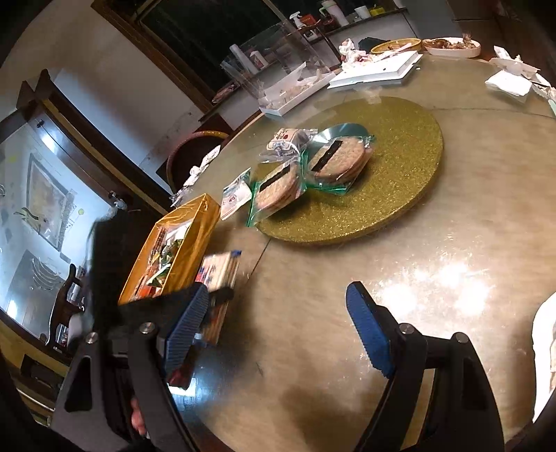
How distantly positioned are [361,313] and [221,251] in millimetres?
287

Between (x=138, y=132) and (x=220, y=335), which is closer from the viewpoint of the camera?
(x=220, y=335)

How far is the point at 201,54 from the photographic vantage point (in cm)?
110.3

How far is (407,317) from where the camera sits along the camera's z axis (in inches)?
5.39

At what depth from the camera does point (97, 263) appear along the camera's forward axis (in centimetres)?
11.2

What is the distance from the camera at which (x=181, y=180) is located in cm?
168.7

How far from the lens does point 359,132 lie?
27.6 cm

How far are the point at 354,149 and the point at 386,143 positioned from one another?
2.42 inches

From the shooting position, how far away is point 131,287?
0.382m

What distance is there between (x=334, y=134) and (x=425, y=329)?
0.955 feet

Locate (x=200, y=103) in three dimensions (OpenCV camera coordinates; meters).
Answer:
(-0.563, -0.950, 1.327)

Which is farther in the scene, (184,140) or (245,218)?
(184,140)

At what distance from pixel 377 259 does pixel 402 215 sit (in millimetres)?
54

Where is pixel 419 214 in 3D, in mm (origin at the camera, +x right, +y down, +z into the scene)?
(142, -17, 177)

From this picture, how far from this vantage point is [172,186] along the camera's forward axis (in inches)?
66.21

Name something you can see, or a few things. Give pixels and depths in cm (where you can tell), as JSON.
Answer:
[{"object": "gold box", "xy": [205, 223], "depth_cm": 32.0}, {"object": "food plate", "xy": [452, 45]}]

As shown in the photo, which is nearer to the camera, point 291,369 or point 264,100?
point 291,369

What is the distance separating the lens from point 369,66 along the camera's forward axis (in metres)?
0.375
